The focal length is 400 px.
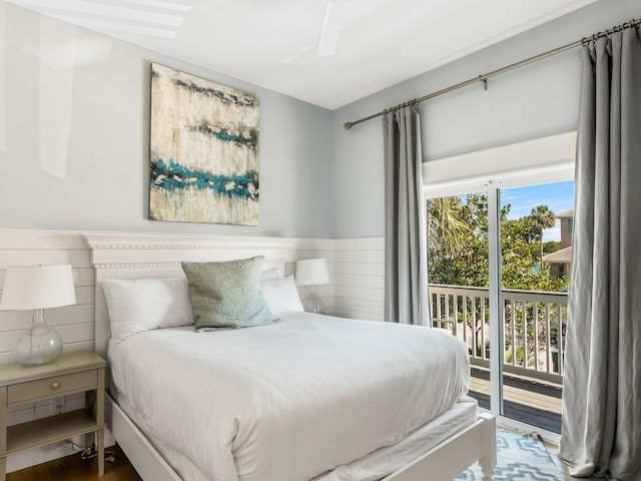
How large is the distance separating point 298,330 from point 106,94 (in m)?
2.06

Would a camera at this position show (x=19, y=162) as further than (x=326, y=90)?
No

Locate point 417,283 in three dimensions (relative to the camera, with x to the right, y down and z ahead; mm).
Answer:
(773, 340, 3178)

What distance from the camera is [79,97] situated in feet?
8.54

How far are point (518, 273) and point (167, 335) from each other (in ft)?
7.72

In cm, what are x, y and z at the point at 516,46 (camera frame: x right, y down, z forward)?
(135, -133, 273)

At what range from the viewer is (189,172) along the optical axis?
3051mm

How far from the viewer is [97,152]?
266cm

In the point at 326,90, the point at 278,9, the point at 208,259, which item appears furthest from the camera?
the point at 326,90

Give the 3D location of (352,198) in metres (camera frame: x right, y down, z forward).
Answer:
(0.31, -0.41, 3.89)

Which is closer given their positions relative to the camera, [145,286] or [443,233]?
[145,286]

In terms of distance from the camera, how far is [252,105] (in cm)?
346

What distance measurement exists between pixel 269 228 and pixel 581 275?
7.76ft

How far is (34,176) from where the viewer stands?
7.98 feet

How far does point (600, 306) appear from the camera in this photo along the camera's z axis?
2.16 metres

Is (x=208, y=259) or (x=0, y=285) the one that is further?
(x=208, y=259)

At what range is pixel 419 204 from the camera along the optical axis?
3.22 m

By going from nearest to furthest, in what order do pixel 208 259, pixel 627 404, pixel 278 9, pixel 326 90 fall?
1. pixel 627 404
2. pixel 278 9
3. pixel 208 259
4. pixel 326 90

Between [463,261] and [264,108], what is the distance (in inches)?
85.1

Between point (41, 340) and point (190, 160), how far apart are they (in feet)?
5.14

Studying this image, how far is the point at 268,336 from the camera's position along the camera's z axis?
2154 mm

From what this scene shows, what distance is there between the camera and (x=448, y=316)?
128 inches

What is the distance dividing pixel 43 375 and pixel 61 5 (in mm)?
2138
